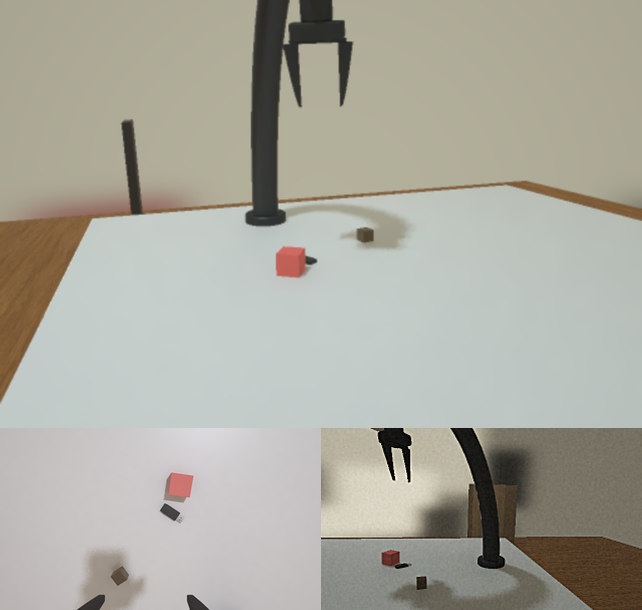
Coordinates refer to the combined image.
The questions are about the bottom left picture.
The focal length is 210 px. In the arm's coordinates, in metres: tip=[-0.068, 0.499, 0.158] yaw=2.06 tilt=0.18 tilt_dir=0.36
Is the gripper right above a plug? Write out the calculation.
Plug: at (172, 513)
Going straight down, the gripper lands at: (157, 524)
Error right in the picture ≈ 0.027 m
Error up in the picture ≈ 0.024 m
Picture right, in the arm's axes = (cos(yaw), sin(yaw)) = (cos(2.06), sin(2.06)) = (-0.470, 0.883)
Picture up, in the arm's axes = (-sin(yaw), cos(yaw)) = (-0.883, -0.470)
Move = error right × picture right + error up × picture up = 0.027 × (-0.470, 0.883) + 0.024 × (-0.883, -0.470) = (-0.034, 0.013) m
New position = tip + move = (-0.068, 0.499) + (-0.034, 0.013) = (-0.102, 0.512) m
Length of the move = √((-0.034)² + 0.013²) = 0.036 m
Lined up (within 0.02 m)? 0.036 ≥ 0.02, so no
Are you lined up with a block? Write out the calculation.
Block: at (180, 485)
Going straight down, the gripper lands at: (157, 524)
Error right in the picture ≈ 0.041 m
Error up in the picture ≈ 0.077 m
Picture right, in the arm's axes = (cos(yaw), sin(yaw)) = (cos(2.06), sin(2.06)) = (-0.470, 0.883)
Picture up, in the arm's axes = (-sin(yaw), cos(yaw)) = (-0.883, -0.470)
Move = error right × picture right + error up × picture up = 0.041 × (-0.470, 0.883) + 0.077 × (-0.883, -0.470) = (-0.087, 0.000) m
New position = tip + move = (-0.068, 0.499) + (-0.087, 0.000) = (-0.155, 0.499) m
Length of the move = √((-0.087)² + 0.000²) = 0.087 m
Lined up (within 0.02 m)? 0.087 ≥ 0.02, so no
